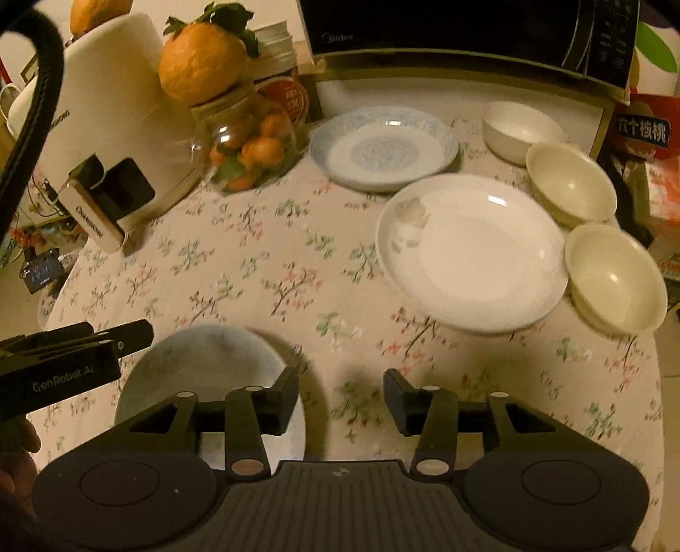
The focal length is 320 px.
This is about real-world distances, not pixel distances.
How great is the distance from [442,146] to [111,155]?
1.345ft

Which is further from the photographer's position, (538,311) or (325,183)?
(325,183)

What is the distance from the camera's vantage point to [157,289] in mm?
310

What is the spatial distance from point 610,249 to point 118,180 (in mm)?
558

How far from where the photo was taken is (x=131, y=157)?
0.295 meters

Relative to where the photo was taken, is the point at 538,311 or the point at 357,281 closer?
the point at 538,311

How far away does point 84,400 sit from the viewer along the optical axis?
255 mm

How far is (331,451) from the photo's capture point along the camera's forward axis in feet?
0.669

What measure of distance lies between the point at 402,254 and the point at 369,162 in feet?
0.488

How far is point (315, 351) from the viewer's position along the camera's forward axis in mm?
246

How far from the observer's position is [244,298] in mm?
283

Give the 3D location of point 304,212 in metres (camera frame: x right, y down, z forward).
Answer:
(-0.040, -0.091, 0.324)

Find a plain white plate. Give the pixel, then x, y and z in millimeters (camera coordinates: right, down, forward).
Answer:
(472, 251), at (119, -44, 270)

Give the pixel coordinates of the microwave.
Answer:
(467, 33)

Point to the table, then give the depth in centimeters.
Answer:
[254,237], 31.9 centimeters

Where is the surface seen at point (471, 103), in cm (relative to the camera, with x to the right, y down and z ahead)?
(19.4, -29.1, 37.6)

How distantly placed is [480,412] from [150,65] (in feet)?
1.531

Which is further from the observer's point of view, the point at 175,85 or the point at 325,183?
the point at 325,183

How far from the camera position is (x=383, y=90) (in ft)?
1.294

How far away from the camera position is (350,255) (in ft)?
0.946

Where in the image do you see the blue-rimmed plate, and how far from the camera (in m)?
[204, 364], 0.242 m
